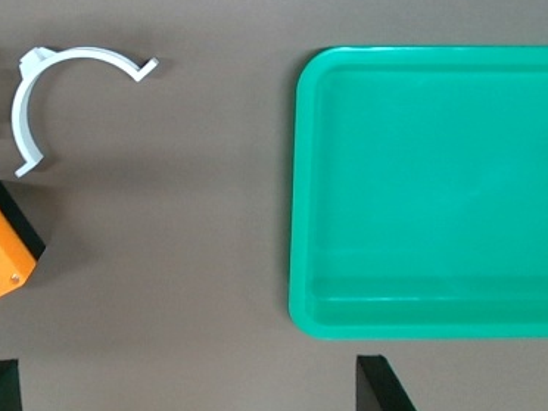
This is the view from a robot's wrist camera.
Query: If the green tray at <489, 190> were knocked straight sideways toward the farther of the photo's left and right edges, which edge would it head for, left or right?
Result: left
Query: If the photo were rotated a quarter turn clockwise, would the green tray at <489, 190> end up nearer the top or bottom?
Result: bottom
